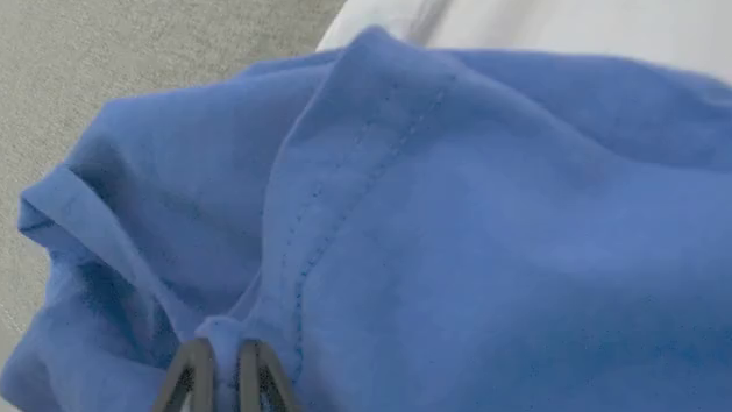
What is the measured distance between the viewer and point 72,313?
0.392ft

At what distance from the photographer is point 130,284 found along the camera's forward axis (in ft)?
0.414

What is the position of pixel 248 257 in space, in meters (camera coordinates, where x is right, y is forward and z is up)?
(-0.026, 0.129, -0.012)

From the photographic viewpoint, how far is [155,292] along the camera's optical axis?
122mm

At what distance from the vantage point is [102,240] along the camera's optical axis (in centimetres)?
12.5

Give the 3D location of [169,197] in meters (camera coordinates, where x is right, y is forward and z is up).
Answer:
(-0.046, 0.131, 0.003)

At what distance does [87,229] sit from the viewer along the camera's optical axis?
127 mm

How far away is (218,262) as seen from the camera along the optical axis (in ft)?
0.425

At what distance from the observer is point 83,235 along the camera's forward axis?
5.04 inches

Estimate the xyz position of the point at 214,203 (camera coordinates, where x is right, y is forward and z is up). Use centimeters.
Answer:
(-3.4, 12.8, 0.1)

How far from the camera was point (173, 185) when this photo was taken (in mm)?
130

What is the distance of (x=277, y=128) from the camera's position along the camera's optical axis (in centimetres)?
12.5
